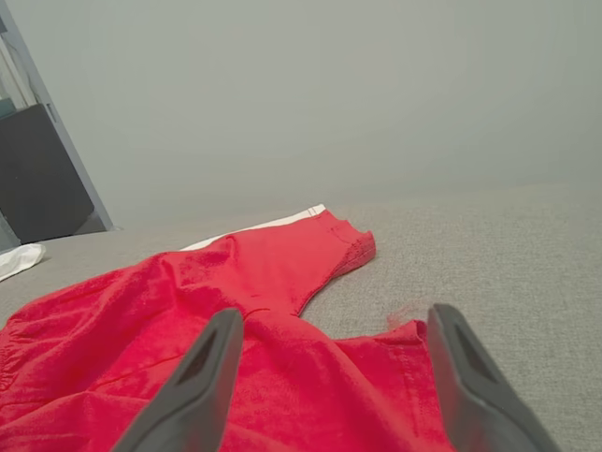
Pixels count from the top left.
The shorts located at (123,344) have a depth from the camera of 31.3 cm.
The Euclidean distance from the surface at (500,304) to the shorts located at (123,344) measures 24.7 cm.
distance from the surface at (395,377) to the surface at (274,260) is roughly 16.7 cm
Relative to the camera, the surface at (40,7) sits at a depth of 82.6 cm.
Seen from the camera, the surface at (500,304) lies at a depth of 26.9 cm.
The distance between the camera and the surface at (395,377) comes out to 22.5 cm.
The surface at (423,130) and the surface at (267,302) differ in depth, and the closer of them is the surface at (267,302).
